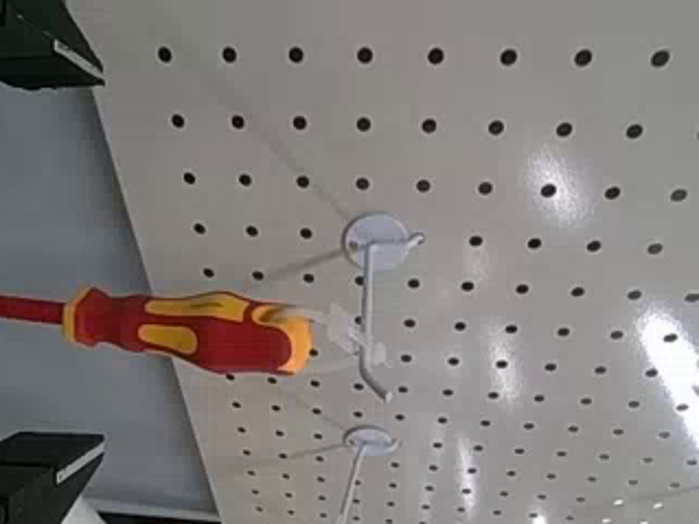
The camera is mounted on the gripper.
The spot at (235, 424) sits deeper in the scene than the screwdriver at (174, 329), by 176 mm.
Depth comparison of the spot at (187, 492) and the spot at (546, 202): the farther is the spot at (187, 492).
Of the spot at (152, 134) and the spot at (616, 71), the one sitting further away is the spot at (152, 134).
Relative to the camera, the spot at (99, 312) sits at a depth of 182 mm.
The distance between the lens and the spot at (693, 209) is 225 mm.
